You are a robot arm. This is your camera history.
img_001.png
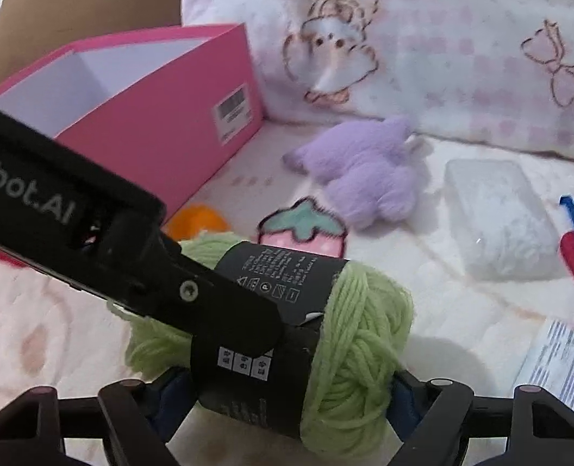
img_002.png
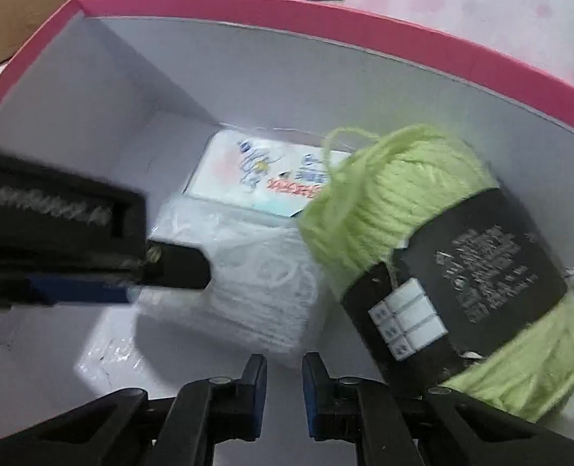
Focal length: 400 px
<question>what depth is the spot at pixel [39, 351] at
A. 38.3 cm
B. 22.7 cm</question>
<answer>B</answer>
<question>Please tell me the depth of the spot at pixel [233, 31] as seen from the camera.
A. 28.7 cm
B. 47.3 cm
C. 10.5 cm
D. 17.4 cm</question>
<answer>D</answer>
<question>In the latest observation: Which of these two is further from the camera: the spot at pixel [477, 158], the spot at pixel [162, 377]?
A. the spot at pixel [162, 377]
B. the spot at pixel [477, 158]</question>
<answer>A</answer>
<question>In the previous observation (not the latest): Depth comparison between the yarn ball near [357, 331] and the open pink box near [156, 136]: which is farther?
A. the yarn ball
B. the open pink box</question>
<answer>B</answer>
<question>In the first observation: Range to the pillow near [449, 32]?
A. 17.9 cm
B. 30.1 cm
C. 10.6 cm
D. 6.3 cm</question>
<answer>B</answer>
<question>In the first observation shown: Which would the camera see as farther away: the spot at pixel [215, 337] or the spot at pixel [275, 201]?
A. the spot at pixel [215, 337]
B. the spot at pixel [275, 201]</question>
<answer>B</answer>
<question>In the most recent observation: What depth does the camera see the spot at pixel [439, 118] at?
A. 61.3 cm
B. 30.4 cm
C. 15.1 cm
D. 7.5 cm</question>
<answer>C</answer>
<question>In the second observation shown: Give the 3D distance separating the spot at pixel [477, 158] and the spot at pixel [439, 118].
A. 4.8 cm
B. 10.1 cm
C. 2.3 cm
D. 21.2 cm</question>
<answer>C</answer>
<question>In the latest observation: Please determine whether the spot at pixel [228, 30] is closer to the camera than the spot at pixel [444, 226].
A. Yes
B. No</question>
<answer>B</answer>
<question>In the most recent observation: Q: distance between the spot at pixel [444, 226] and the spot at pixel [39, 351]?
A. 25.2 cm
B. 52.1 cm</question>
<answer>A</answer>
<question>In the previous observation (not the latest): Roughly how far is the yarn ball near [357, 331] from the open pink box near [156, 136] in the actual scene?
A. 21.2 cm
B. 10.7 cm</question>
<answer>A</answer>
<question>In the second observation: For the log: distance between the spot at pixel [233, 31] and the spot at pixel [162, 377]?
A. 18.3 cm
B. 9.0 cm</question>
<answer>A</answer>
